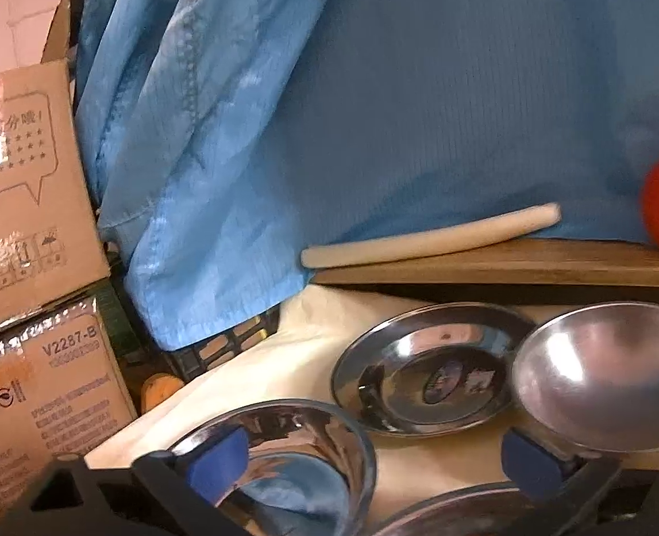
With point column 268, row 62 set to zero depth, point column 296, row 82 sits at 7.2 cm.
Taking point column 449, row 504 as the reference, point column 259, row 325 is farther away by 29.6 cm.
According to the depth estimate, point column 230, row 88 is 29.1 cm from the camera.
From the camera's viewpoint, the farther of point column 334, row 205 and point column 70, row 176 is point column 334, row 205.
